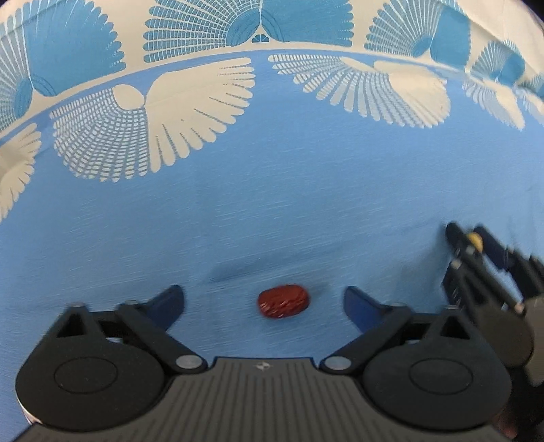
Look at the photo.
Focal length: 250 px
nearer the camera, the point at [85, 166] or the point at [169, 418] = point at [169, 418]
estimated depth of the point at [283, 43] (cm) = 26.4
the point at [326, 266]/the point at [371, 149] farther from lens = point at [371, 149]
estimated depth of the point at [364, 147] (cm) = 21.9
